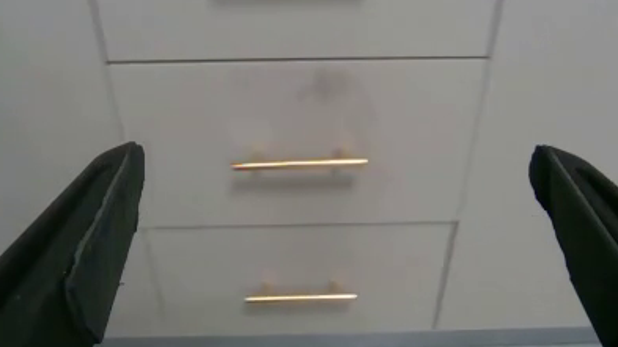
the spot at x=268, y=107 distance to camera: 59 centimetres.
closest between the spot at x=574, y=105 and the spot at x=551, y=303: The spot at x=574, y=105.
the spot at x=548, y=134 camera range: 64 centimetres.
the spot at x=164, y=143 z-depth: 61 centimetres.
straight-line distance the spot at x=551, y=303 to the spot at x=574, y=105: 37 centimetres.
